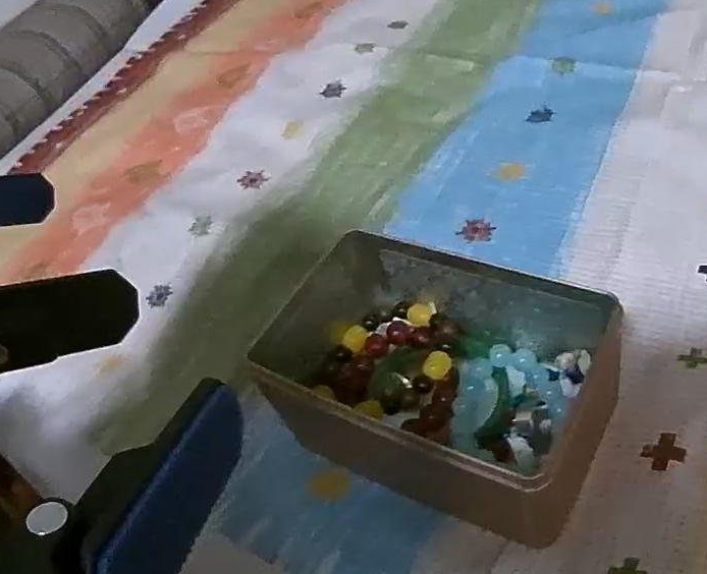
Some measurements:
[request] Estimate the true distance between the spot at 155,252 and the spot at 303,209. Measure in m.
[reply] 0.117
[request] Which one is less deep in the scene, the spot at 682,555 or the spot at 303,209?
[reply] spot at 682,555
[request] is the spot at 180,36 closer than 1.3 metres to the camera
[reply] yes
